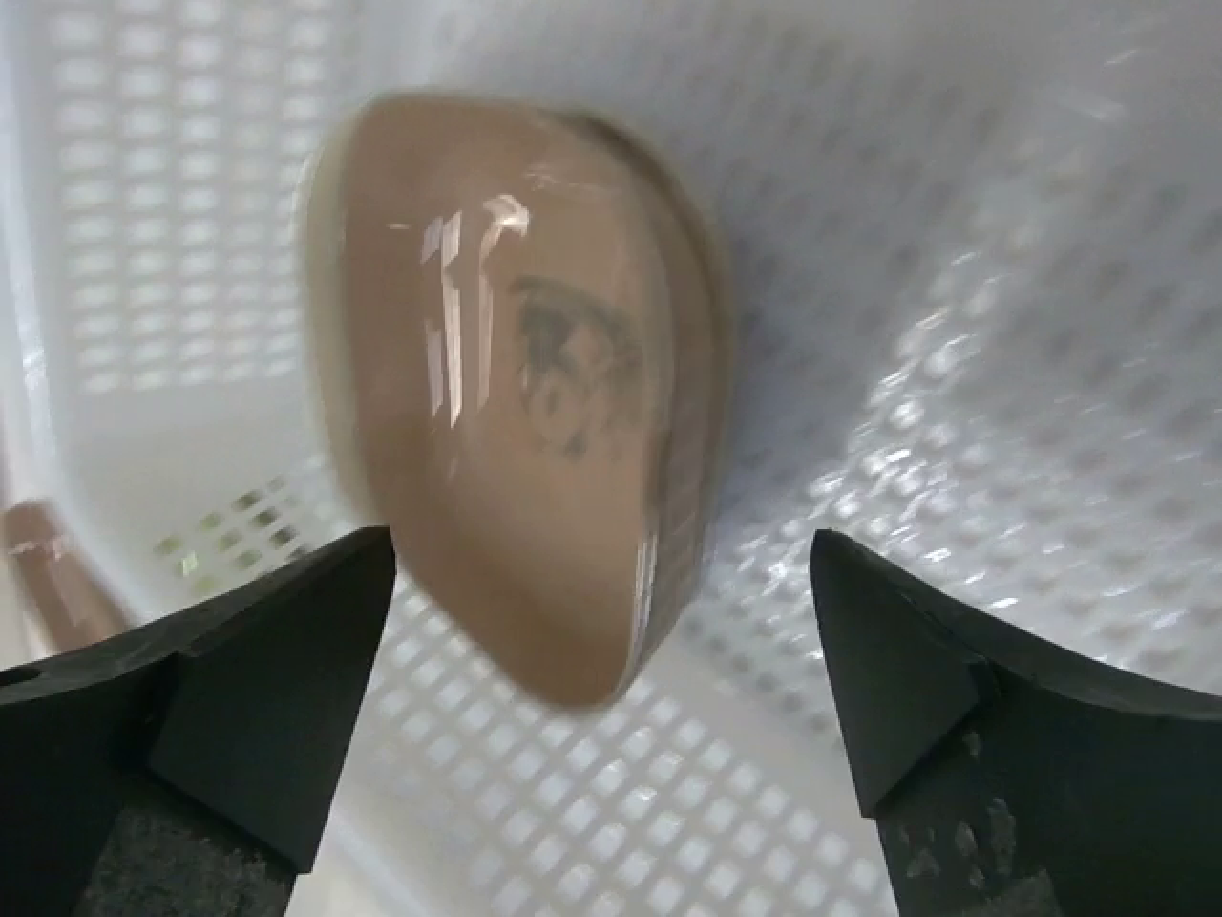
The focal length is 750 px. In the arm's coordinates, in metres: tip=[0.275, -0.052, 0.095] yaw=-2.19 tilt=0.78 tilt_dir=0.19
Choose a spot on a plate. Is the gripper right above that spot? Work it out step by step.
Plate: pixel (516, 480)
Going straight down, the gripper lands at: (666, 507)
Gap right in the image: about -0.073 m
Gap up in the image: about -0.020 m (measured parallel to the ground, though from here the point appears above the landing spot)
Image right, in the arm's axes = (cos(yaw), sin(yaw)) = (cos(-2.19), sin(-2.19)) = (-0.580, -0.814)
Image up, in the arm's axes = (-sin(yaw), cos(yaw)) = (0.814, -0.580)
Move = gap right * image right + gap up * image up = -0.073 * (-0.580, -0.814) + (-0.020) * (0.814, -0.580) = (0.026, 0.071) m
Goal = tip + move = (0.275, -0.052) + (0.026, 0.071) = (0.301, 0.019) m
Distance to move = sqrt(0.026^2 + 0.071^2) = 0.076 m
Lined up (within 0.02 m)? 0.076 >= 0.02, so no
